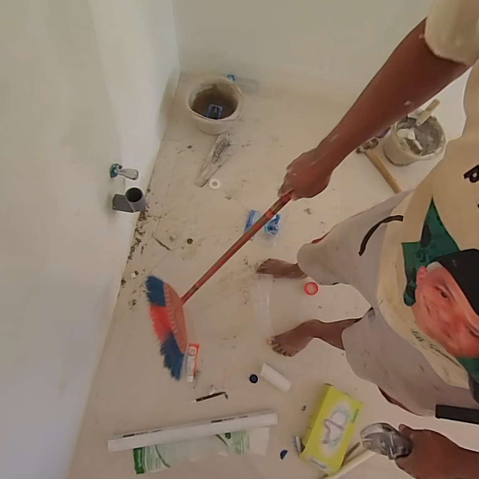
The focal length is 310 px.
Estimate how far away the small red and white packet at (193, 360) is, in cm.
124.9
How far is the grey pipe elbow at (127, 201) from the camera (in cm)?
106.3
